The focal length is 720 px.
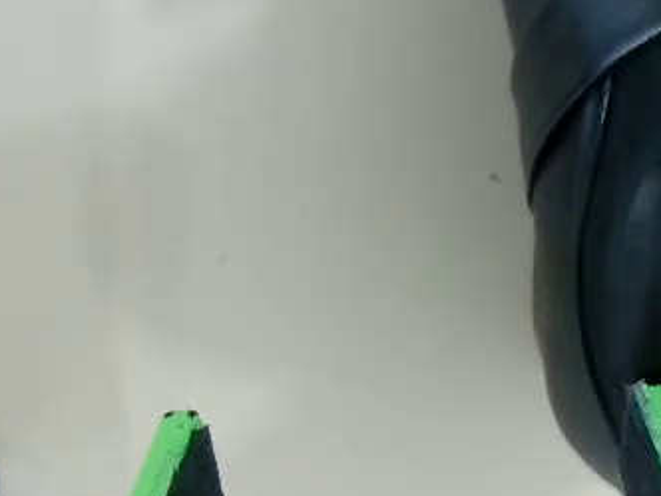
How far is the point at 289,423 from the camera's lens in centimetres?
24.8

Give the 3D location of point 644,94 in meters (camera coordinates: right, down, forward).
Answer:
(0.054, -0.027, 0.115)

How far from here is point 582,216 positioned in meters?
0.13

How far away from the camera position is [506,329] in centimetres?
23.2

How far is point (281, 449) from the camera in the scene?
0.25 m

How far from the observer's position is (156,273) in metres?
0.23

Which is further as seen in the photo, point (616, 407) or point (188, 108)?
point (188, 108)

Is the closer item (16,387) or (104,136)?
(104,136)

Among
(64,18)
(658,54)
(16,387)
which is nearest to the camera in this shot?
(658,54)

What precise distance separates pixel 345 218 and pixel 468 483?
112 millimetres

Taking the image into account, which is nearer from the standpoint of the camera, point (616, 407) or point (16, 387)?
point (616, 407)

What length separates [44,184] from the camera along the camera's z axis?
0.722ft

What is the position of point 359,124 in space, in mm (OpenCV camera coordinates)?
(8, -36, 210)

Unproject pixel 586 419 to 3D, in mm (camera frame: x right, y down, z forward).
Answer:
(59, 40, 157)

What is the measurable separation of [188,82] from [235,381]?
0.10 meters

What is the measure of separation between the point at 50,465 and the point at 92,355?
0.06 meters

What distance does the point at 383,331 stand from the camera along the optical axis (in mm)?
234

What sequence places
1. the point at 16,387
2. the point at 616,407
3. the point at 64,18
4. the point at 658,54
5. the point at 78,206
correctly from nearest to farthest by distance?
1. the point at 658,54
2. the point at 616,407
3. the point at 64,18
4. the point at 78,206
5. the point at 16,387

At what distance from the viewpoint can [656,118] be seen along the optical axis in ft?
0.37

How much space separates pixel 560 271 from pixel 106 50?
14.5 centimetres

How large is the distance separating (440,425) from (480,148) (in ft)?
0.32

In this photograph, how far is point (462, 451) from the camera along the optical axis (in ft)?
0.82

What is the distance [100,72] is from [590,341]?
15.7 centimetres
